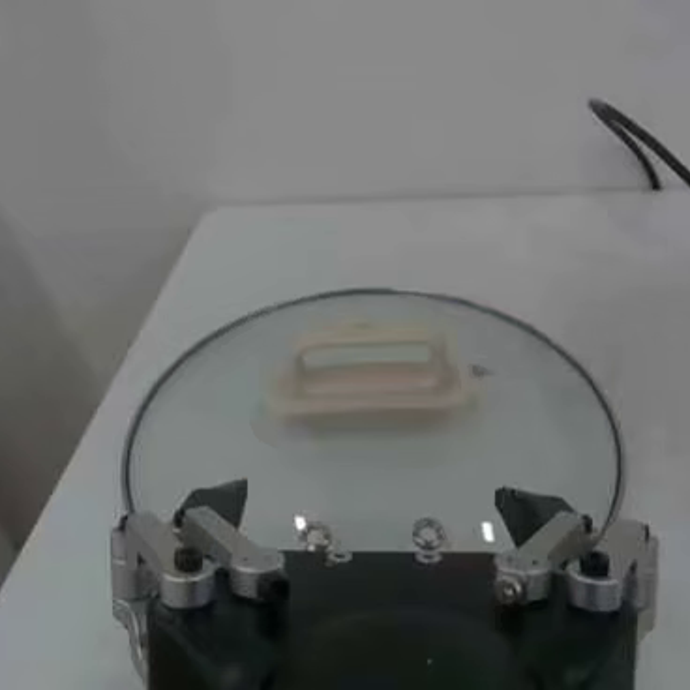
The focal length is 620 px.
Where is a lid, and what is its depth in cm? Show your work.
Location: (480, 415)
Opposite edges: (135, 420), (614, 420)
Apparent size = 614 - 135 = 479 px
Physical size: about 28.2 cm
Distance from the camera = focal length * physical size / apparent size = 620 * 28.2 / 479 = 36.5 cm
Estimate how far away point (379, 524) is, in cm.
30.1
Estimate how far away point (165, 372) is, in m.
0.410
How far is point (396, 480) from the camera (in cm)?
32.2
